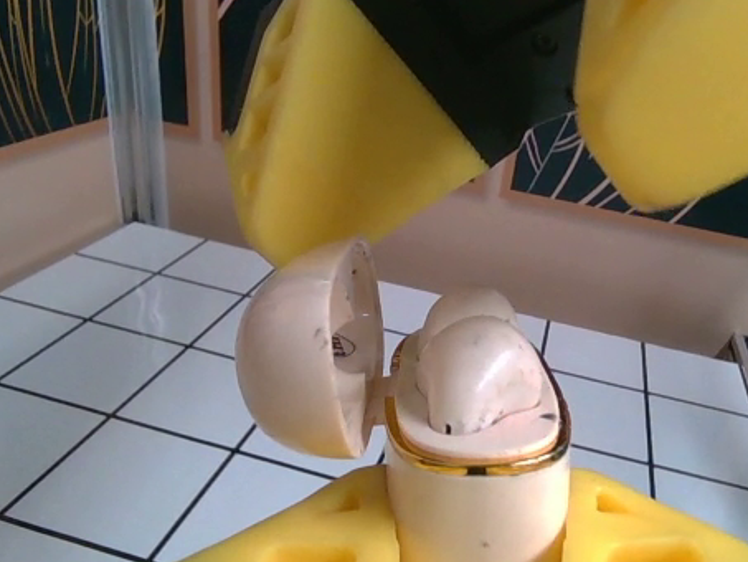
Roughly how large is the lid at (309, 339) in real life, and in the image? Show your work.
Real size ≈ 2.4 cm
Opposite edges: (309, 253), (309, 452)
Size in the image = 452 - 253 = 199 px
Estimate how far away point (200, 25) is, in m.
0.724
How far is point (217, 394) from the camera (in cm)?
51.8
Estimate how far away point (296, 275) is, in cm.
7.7
